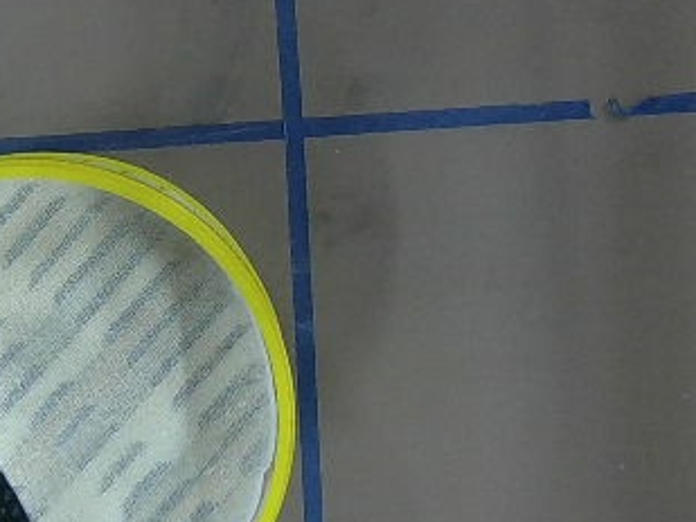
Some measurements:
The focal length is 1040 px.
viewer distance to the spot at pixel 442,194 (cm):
54.9
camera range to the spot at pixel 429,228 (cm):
55.1
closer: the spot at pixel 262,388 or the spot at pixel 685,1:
spot at pixel 262,388
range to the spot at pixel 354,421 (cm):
56.0
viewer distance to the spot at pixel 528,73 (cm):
54.6
